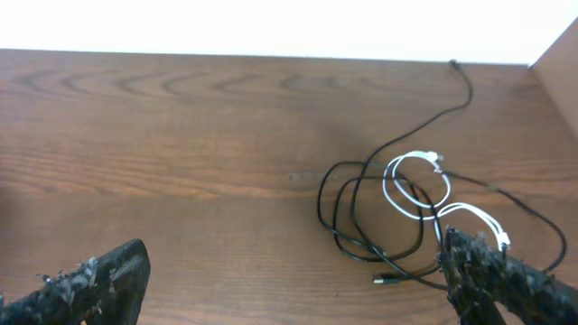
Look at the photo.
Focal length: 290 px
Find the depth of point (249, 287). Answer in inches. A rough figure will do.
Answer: roughly 15 in
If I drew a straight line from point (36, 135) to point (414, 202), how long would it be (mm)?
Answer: roughly 651 mm
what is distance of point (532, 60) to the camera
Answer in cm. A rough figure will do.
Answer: roughly 65 cm
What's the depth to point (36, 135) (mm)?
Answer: roughly 509 mm
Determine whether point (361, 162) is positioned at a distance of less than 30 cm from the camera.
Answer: no
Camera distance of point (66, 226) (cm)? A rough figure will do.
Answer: roughly 42 cm
